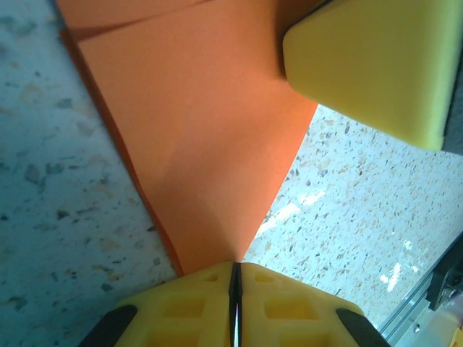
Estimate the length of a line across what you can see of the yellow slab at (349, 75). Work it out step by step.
Physical size ≈ 3.6 cm
Opposite edges: (287, 75), (454, 75)
Size in the image = 454 − 287 = 167 px
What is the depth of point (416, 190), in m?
0.173
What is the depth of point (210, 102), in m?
0.067
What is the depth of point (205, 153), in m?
0.071
